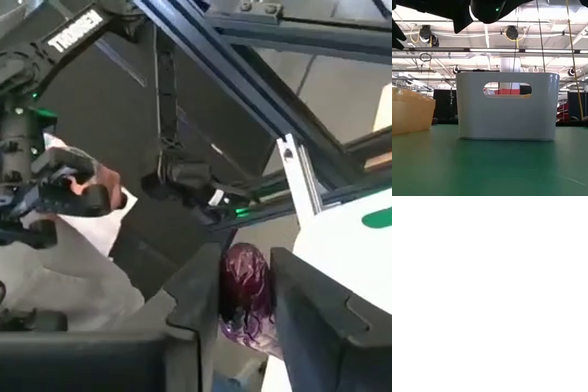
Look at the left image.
Q: Which way is the dark purple vegetable at pixel (246, 296) from the fingertips, left or right, and how far? Report lengths in cm.
A: 0.2 centimeters left
